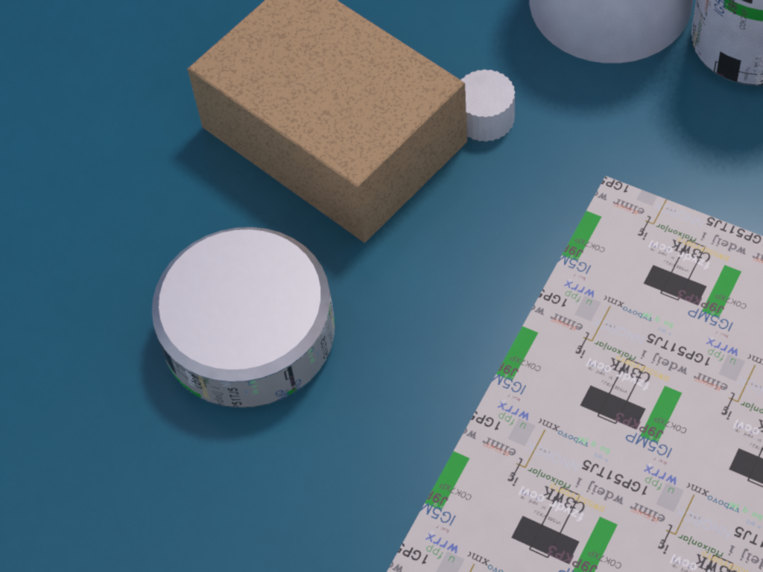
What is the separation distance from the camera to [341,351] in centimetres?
81.9

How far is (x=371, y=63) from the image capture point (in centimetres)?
84.4

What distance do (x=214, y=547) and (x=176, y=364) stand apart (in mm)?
87

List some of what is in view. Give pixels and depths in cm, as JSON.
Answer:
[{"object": "can", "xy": [244, 316], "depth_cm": 79.2}, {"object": "cap", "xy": [489, 105], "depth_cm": 86.4}]

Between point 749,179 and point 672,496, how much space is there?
18.2cm

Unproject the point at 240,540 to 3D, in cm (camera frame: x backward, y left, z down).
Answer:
(-77.1, 6.5, 11.6)

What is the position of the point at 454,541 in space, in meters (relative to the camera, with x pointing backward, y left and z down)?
(-0.764, -0.033, 0.116)

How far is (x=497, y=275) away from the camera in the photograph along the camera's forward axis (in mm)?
836

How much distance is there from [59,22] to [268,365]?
10.79 inches

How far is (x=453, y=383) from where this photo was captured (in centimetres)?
80.6

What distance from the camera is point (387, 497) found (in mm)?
778

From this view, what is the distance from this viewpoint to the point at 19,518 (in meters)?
0.78

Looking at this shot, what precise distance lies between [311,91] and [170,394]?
0.17 m

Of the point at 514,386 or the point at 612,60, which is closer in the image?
the point at 514,386

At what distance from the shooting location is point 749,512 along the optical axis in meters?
0.76

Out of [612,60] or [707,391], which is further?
[612,60]

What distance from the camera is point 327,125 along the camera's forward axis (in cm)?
82.6
